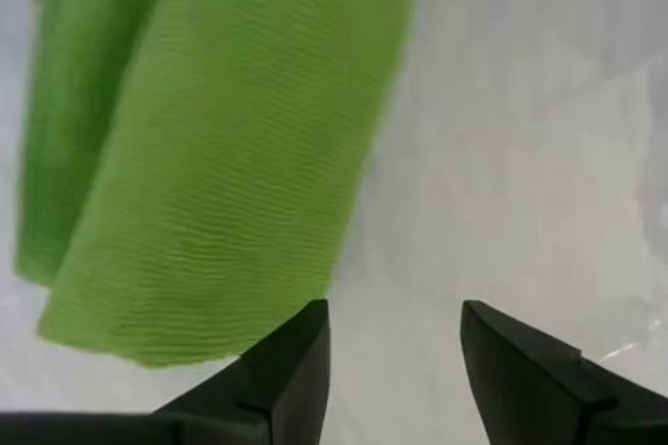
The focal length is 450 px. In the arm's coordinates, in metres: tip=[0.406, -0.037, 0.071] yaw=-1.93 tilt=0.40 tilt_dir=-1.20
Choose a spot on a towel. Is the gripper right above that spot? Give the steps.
Towel: pixel (207, 100)
Spot straight below the gripper: (333, 284)
Gap right in the image: about -0.045 m
Gap up in the image: about 0.060 m
Image right, in the arm's axes = (cos(yaw), sin(yaw)) = (cos(-1.93), sin(-1.93)) = (-0.352, -0.936)
Image up, in the arm's axes = (-sin(yaw), cos(yaw)) = (0.936, -0.352)
Move = gap right * image right + gap up * image up = -0.045 * (-0.352, -0.936) + 0.060 * (0.936, -0.352) = (0.072, 0.021) m
Goal = tip + move = (0.406, -0.037) + (0.072, 0.021) = (0.478, -0.016) m
Length of the move = sqrt(0.072^2 + 0.021^2) = 0.075 m
Lined up (within 0.02 m)? 0.075 >= 0.02, so no
